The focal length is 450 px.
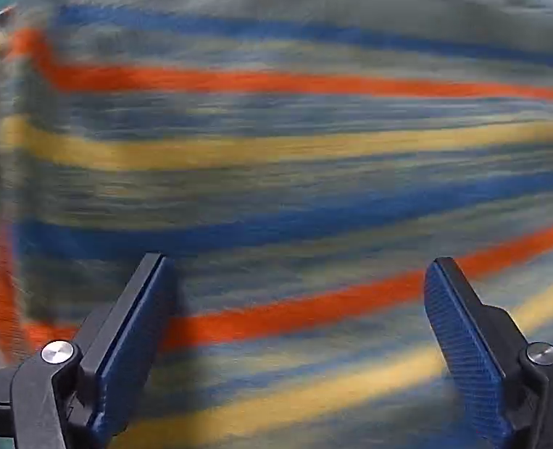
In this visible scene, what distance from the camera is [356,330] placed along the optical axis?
0.116 meters

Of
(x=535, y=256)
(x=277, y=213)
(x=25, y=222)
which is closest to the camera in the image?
(x=25, y=222)

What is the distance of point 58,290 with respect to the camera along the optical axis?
3.85 inches

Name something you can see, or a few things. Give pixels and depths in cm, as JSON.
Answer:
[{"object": "striped knit garment", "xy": [303, 132], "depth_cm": 13.1}]

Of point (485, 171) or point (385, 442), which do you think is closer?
point (385, 442)

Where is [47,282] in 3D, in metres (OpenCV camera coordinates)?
(-0.054, 0.016, 0.097)

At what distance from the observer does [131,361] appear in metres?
0.083

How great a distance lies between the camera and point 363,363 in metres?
0.113

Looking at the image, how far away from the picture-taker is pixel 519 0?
20.8 cm

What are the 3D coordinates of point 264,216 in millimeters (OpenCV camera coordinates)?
(-3, -2, 119)

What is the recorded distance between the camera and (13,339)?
0.090 metres

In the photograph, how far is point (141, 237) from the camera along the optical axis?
0.108 metres

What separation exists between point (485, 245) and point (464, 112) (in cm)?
5.3

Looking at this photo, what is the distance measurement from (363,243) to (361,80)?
0.058m

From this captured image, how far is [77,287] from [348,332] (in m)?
0.069

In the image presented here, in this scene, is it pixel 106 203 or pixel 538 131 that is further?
pixel 538 131

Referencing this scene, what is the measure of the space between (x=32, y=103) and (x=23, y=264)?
44 mm

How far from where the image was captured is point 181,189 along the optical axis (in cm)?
11.4
